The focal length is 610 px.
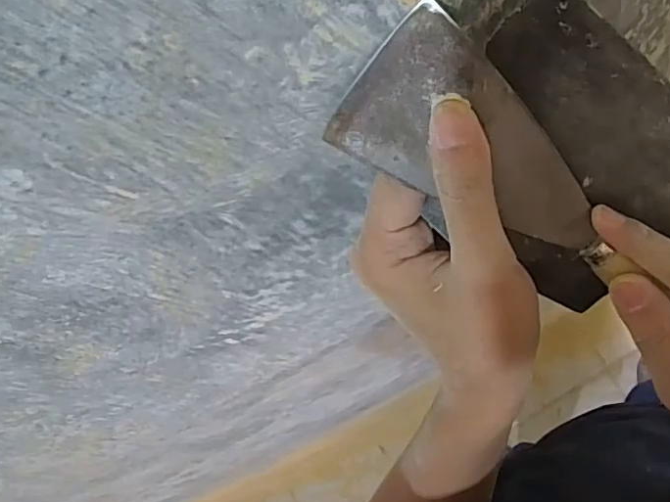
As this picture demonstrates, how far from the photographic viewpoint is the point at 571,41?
0.710 feet

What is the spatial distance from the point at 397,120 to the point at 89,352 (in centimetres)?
24.5

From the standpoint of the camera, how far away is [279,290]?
1.317ft

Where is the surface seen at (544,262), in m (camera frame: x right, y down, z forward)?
(0.095, 0.006, 0.265)

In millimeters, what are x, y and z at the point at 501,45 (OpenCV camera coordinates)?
(67, -85, 232)

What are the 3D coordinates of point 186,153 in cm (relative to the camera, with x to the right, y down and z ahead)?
(-6.0, -3.6, 23.2)

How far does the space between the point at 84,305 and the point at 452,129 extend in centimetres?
20.8

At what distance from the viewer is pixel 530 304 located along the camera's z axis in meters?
0.244

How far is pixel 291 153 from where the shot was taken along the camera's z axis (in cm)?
26.6

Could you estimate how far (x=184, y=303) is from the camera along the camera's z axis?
0.352 metres

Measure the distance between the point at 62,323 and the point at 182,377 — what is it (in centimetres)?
18.2

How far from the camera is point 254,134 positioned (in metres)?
0.241

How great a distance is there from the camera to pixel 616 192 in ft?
0.782

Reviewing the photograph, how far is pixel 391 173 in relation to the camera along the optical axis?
0.248m

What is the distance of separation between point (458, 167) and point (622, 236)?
0.075 m

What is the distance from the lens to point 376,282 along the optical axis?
0.254m
